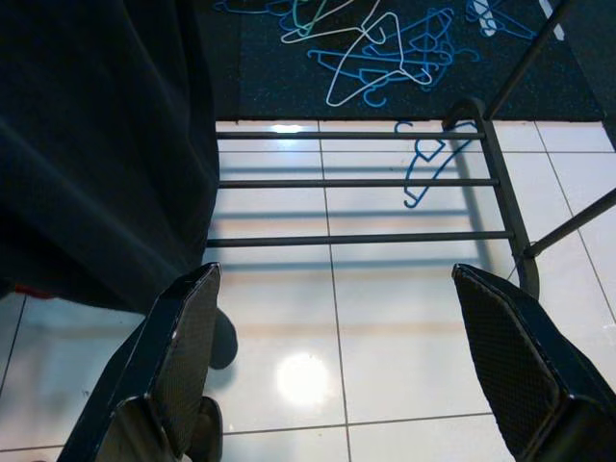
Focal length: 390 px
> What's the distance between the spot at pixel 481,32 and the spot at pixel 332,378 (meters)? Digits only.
1.048
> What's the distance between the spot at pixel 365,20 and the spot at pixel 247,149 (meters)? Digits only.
0.542
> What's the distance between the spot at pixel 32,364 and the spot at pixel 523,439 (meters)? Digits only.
0.812
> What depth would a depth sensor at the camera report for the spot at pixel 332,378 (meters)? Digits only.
0.697
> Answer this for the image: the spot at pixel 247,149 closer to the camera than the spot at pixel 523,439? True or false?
false
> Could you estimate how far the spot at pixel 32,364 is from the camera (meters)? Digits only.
0.670
